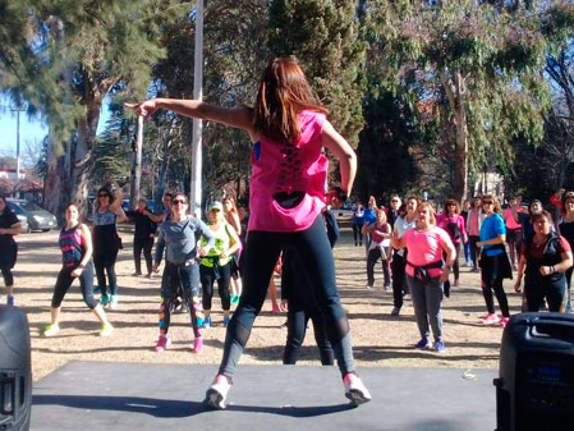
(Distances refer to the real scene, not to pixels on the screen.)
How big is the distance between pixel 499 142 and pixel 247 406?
23844 millimetres

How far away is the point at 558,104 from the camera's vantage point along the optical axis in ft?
113

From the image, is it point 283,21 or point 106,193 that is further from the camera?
point 283,21

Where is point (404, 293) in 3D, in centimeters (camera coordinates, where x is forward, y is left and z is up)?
(1304, -202, -134)

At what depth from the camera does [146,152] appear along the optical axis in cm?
7169

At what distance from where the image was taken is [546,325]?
11.5ft

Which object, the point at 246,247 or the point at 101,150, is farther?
the point at 101,150

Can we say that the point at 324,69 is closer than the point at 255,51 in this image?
Yes

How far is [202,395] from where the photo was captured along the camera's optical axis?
176 inches

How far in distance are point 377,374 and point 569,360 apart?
1.94 metres

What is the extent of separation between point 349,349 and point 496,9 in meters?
23.3

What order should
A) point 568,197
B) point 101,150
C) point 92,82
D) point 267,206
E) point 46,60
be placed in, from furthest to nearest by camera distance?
point 101,150, point 92,82, point 46,60, point 568,197, point 267,206

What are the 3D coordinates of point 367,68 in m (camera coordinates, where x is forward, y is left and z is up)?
(23.79, -2.52, 4.59)

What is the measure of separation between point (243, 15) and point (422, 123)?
7.33m

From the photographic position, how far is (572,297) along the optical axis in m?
13.6

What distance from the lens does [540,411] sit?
3.32 meters

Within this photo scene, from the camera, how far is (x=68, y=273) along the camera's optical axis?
359 inches

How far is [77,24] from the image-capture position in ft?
58.0

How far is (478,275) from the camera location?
17.4 metres

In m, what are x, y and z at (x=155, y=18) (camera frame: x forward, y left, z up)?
(23.85, 4.10, 6.13)

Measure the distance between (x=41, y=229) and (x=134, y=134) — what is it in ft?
21.4

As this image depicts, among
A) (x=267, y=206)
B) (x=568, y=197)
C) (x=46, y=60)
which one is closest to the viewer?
(x=267, y=206)

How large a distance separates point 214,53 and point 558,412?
2507 cm
